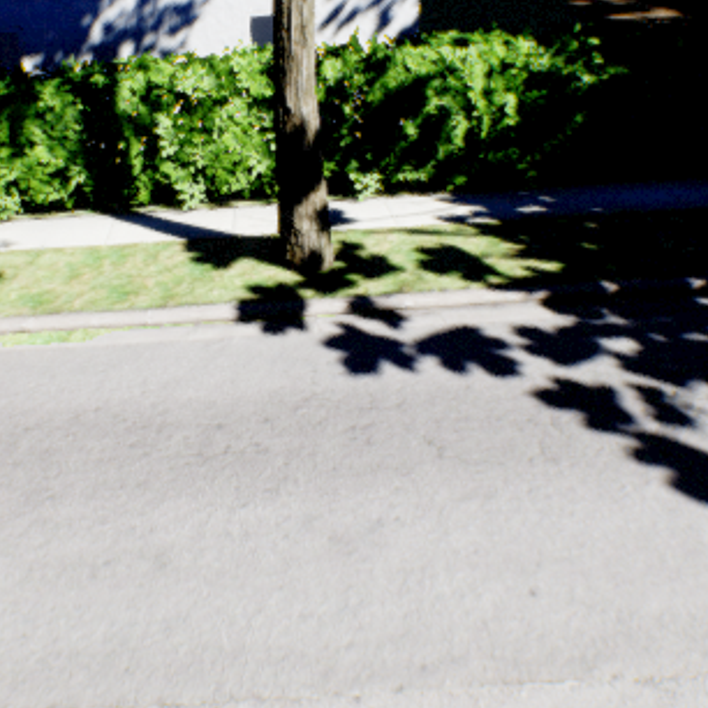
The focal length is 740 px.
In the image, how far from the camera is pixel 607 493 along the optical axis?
6023 mm

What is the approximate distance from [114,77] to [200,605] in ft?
25.3

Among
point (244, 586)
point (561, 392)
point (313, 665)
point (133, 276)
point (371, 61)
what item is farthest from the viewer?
point (371, 61)

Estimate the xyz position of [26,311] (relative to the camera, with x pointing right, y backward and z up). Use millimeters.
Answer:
(-3726, -8005, 484)

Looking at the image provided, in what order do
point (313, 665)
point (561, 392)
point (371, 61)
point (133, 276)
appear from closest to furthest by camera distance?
1. point (313, 665)
2. point (561, 392)
3. point (133, 276)
4. point (371, 61)

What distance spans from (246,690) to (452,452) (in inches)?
101

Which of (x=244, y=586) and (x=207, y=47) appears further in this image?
(x=207, y=47)

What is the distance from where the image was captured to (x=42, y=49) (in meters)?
12.0

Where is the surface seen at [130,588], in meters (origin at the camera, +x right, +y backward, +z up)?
(-1.51, -5.07, -1.54)

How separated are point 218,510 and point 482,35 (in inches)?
324

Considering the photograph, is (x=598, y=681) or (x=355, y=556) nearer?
(x=598, y=681)

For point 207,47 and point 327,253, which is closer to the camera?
point 327,253

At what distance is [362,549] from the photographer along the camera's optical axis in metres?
5.45

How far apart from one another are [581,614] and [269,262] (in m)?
5.41

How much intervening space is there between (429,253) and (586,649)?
538 centimetres

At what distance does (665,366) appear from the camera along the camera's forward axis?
7.51 meters

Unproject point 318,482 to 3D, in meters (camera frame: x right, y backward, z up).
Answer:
(-0.31, -6.00, -0.96)

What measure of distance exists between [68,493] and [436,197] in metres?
7.20

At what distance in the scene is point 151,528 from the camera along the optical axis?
18.1ft

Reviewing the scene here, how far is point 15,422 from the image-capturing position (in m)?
6.50

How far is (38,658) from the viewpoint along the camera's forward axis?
4602 millimetres

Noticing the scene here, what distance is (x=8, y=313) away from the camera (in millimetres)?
7955

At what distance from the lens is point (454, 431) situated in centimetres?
659
